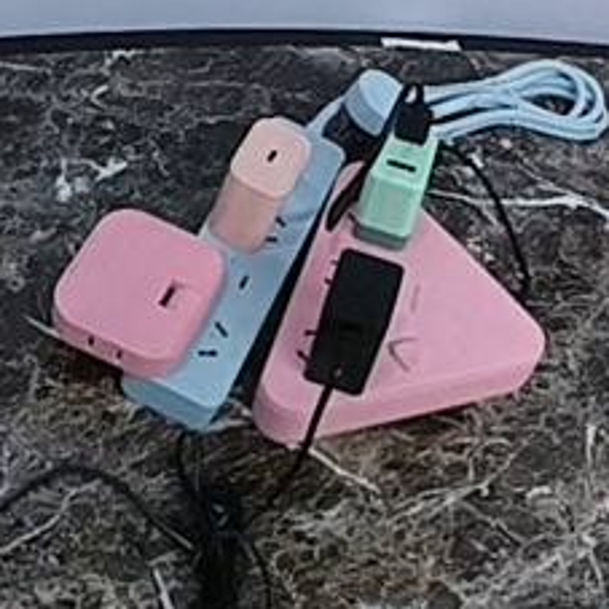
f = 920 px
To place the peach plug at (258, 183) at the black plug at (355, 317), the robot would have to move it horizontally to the right in the image.
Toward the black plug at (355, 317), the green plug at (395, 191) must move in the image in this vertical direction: down.
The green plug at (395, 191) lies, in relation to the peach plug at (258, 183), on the right side of it in the image.
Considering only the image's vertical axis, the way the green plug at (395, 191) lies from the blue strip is up.
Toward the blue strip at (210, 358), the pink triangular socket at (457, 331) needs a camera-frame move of 11 cm left, 1 cm down and 3 cm back.
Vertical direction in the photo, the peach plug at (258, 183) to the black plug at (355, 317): down.
